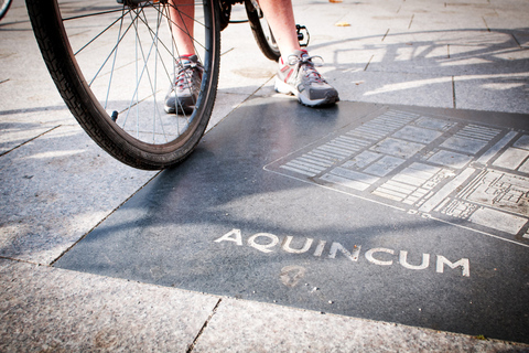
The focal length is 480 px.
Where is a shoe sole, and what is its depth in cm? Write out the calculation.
Location: (301, 97)
Edges: (274, 86), (338, 100)
Span in the image = √((338 - 274)² + (100 - 86)²) = 66 px
Actual span ≈ 20.9 cm
Distance = focal length · actual span / span in the image = 480 · 20.9 / 66 = 152.0 cm
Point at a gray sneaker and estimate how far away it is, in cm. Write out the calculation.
Location: (304, 81)
Edges: (279, 60), (333, 103)
Span in the image = √((333 - 279)² + (103 - 60)²) = 69 px
Actual span ≈ 21.1 cm
Distance = focal length · actual span / span in the image = 480 · 21.1 / 69 = 146.8 cm
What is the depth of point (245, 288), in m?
0.826
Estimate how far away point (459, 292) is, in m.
0.812
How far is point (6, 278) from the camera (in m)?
0.846
